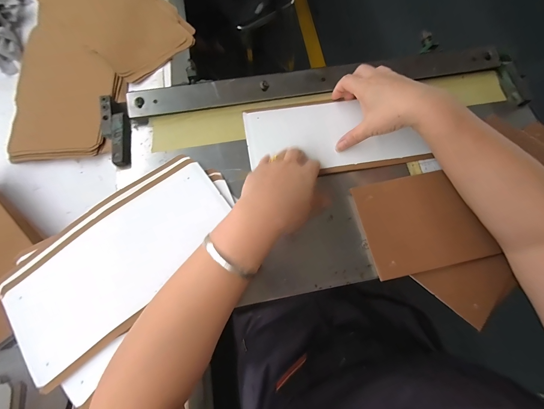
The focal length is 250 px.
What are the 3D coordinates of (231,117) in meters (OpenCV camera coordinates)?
(-0.061, -0.130, 0.377)

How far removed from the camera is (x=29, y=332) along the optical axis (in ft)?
0.971

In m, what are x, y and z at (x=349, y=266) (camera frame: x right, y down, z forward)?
(0.098, 0.078, 0.319)

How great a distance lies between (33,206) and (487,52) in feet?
2.683

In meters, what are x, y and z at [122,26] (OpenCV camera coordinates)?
(-0.332, -0.395, 0.555)

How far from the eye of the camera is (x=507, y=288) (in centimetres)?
29.4

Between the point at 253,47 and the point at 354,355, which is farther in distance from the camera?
the point at 253,47

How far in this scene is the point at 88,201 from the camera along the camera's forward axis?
0.457 metres

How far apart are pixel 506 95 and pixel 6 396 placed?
0.822 m

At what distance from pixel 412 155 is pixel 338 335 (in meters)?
0.303

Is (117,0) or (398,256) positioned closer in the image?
(398,256)

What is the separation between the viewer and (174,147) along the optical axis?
0.362 metres

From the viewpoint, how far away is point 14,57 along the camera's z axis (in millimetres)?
521

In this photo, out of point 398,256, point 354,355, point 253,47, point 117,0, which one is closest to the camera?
point 398,256

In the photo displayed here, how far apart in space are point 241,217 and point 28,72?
23.83 inches

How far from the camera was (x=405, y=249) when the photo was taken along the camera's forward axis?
322 millimetres

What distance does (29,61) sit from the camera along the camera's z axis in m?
0.506

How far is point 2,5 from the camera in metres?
0.542

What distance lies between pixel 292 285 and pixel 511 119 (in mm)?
423

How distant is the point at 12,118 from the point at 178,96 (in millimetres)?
389

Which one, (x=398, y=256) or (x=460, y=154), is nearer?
(x=460, y=154)

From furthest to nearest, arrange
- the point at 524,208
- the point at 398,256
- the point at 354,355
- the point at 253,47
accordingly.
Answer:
the point at 253,47 > the point at 354,355 > the point at 398,256 > the point at 524,208

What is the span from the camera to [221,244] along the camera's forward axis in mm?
212
